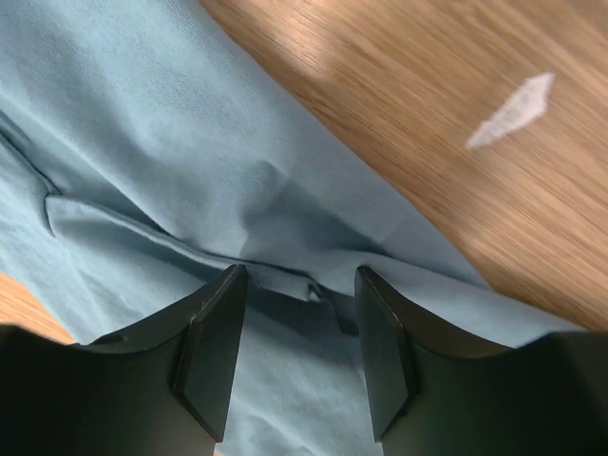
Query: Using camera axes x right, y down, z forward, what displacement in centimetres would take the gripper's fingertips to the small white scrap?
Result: (6.8, -5.4, -3.9)
